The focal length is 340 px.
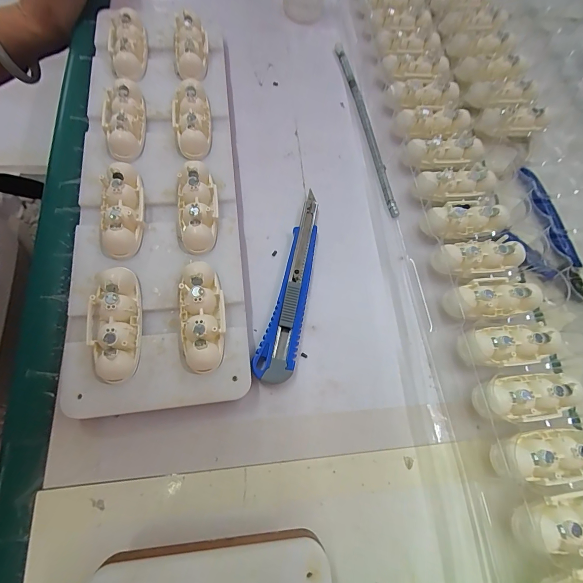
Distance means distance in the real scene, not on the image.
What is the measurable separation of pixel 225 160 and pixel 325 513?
0.758 ft

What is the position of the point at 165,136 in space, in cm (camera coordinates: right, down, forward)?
(-8.9, -11.0, 23.9)

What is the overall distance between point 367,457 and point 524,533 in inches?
3.21

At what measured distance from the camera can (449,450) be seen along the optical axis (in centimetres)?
20.6

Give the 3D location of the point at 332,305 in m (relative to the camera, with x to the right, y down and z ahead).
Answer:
(0.028, 0.010, 0.233)

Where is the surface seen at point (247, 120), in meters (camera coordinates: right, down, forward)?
(-0.036, -0.142, 0.281)

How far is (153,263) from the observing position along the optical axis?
20.7 centimetres

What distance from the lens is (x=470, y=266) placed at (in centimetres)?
22.7

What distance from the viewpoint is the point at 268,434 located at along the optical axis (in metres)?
0.20

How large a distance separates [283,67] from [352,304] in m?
0.23

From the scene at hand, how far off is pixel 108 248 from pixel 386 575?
0.787 feet

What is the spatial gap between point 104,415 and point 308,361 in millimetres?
120

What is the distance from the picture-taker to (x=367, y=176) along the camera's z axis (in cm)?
27.1

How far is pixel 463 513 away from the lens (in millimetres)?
197

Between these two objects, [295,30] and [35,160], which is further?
[35,160]

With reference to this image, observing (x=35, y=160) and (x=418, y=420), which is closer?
(x=418, y=420)

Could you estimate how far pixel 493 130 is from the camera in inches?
11.14

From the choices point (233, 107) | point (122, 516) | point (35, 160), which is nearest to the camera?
point (122, 516)

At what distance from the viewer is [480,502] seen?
0.652 ft

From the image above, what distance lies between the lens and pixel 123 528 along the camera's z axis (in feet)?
0.58

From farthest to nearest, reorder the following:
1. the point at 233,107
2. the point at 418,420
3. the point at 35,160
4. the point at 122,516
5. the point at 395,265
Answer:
the point at 35,160 > the point at 233,107 > the point at 395,265 > the point at 418,420 > the point at 122,516

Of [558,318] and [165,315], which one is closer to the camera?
[165,315]

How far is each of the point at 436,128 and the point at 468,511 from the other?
0.27 m
